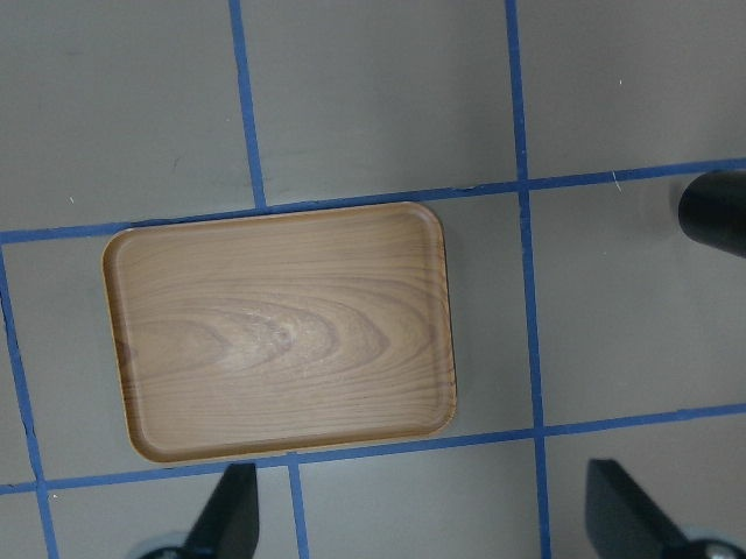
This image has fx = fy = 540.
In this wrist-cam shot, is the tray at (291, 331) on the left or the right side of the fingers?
I'm going with left.
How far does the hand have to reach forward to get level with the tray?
Something like 0.35 metres.
